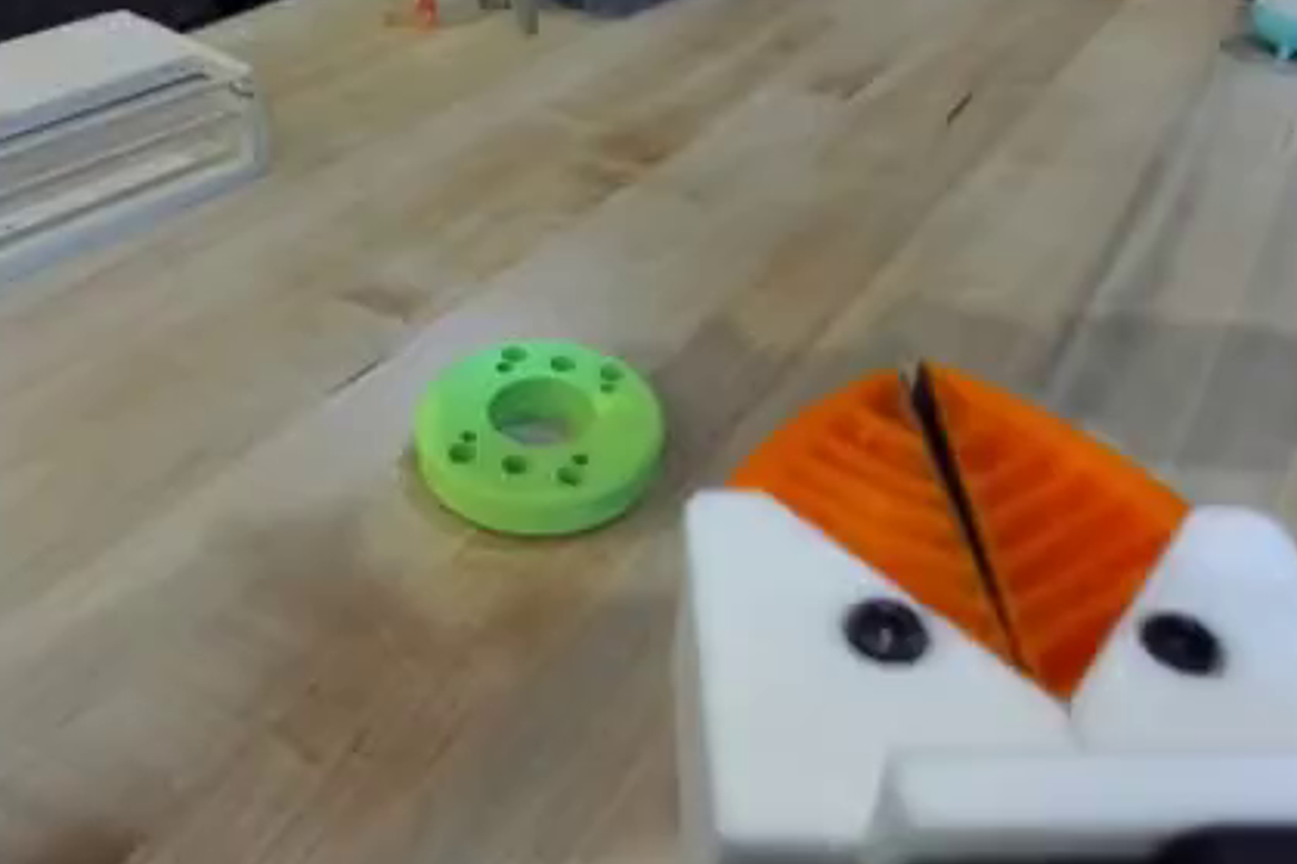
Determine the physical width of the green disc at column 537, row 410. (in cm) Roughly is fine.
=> I'd say 8 cm.
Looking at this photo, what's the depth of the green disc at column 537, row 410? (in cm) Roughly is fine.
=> About 42 cm.
